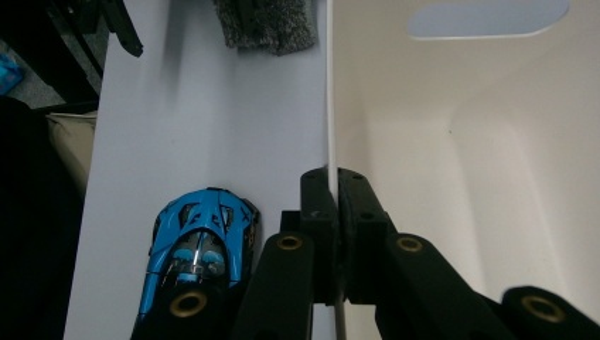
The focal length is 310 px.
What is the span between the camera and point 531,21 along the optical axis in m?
0.29

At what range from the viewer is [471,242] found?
223mm

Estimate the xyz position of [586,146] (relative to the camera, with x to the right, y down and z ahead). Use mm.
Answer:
(191, -15, 203)

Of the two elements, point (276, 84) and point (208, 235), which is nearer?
point (208, 235)

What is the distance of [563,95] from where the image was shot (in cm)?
20.7

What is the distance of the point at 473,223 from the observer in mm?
228

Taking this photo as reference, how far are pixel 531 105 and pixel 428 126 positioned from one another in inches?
2.85

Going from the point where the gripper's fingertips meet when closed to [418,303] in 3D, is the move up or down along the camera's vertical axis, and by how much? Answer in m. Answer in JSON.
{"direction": "down", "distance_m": 0.018}

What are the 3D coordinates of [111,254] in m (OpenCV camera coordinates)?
(-0.140, 0.063, 0.228)

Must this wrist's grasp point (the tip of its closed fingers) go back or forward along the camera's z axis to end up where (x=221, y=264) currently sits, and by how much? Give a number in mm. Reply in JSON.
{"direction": "forward", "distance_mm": 85}

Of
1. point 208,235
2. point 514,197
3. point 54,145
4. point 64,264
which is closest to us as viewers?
point 208,235

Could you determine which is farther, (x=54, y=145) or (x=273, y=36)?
(x=54, y=145)

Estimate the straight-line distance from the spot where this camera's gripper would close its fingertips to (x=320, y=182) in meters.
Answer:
0.01

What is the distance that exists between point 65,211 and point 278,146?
9.27 inches

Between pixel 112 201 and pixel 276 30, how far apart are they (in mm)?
196

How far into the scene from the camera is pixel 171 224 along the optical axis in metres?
0.21

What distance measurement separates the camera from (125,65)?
0.28 metres

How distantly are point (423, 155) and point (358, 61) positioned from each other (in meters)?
0.09

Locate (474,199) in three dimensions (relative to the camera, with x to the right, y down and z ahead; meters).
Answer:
(0.134, 0.022, 0.234)

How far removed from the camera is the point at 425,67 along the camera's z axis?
0.22 m

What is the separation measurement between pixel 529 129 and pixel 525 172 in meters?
0.03

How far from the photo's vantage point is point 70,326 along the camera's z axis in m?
0.21

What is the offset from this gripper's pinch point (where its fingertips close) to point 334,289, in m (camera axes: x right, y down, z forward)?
(0.000, 0.024, -0.033)

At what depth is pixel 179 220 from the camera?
0.686ft

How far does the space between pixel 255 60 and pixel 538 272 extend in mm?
277

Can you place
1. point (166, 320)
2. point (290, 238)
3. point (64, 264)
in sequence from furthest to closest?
point (64, 264)
point (290, 238)
point (166, 320)

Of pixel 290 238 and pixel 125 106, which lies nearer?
pixel 290 238
